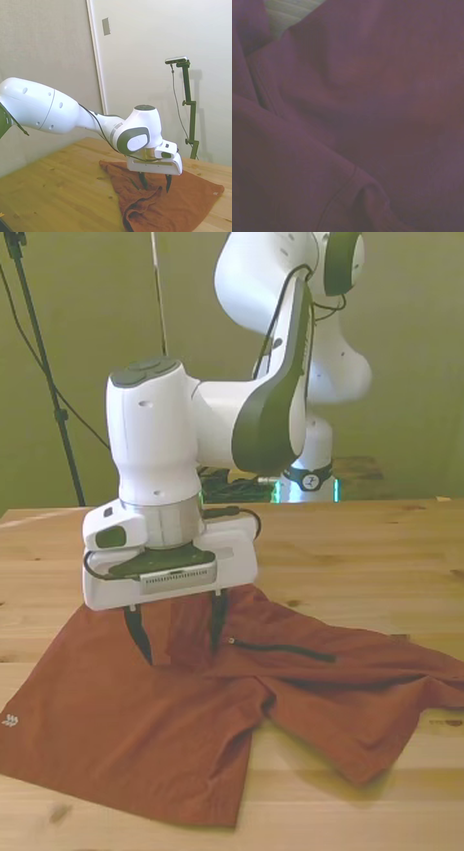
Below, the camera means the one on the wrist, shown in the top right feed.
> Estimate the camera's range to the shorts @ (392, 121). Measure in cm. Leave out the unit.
19.6
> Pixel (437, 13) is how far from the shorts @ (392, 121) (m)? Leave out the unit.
0.072
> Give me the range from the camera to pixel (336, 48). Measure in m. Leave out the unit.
0.172
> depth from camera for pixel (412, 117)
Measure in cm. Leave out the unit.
19.6
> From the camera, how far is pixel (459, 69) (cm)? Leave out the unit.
17.2
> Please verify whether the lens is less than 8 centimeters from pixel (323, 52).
no
